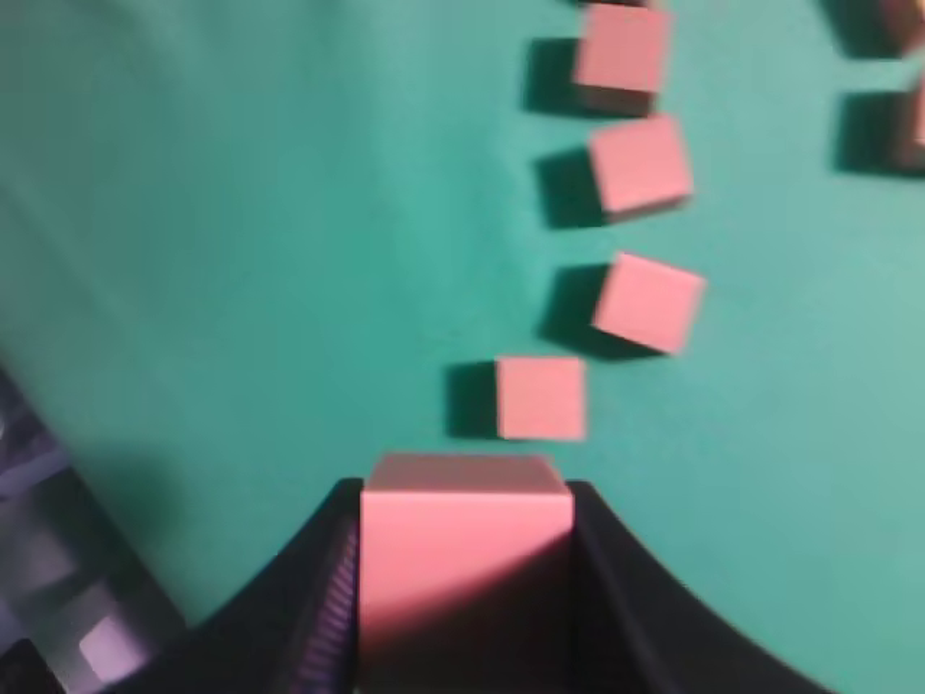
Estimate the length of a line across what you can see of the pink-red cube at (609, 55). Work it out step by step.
True size ~ 3.1 cm
Endpoints: (579, 51), (664, 64)
Apparent size = sqrt((664 - 579)**2 + (64 - 51)**2) = 86 px
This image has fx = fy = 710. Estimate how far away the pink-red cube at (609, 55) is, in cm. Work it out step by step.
Distance from the camera = focal length * true size / apparent size = 710 * 3.1 / 86 = 25.6 cm
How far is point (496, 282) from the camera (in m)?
0.292
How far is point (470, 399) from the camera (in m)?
0.293
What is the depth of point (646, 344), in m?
0.255
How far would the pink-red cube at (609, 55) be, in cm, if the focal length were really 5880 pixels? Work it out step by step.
Distance from the camera = focal length * true size / apparent size = 5880 * 3.1 / 86 = 212.0 cm
